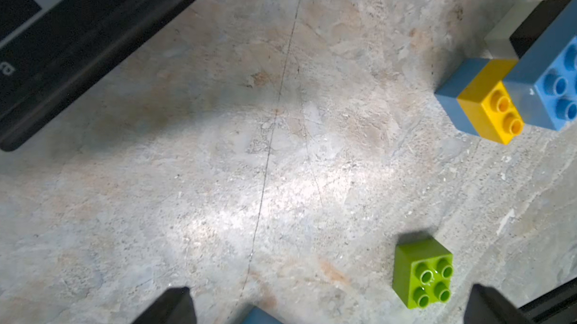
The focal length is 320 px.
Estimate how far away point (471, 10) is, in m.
0.200
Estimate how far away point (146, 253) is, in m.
0.162
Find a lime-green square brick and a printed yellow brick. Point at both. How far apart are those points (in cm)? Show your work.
Lime-green square brick: pixel (424, 268), depth ~ 19.8 cm
Printed yellow brick: pixel (484, 101), depth ~ 16.9 cm
Gap in the image plane ~ 9.8 cm
Depth gap = 19.8 - 16.9 = 2.9 cm
Distance = sqrt(gap in the image plane**2 + depth gap**2) = sqrt(9.8**2 + 2.9**2) = 10.2 cm
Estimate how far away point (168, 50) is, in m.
0.148
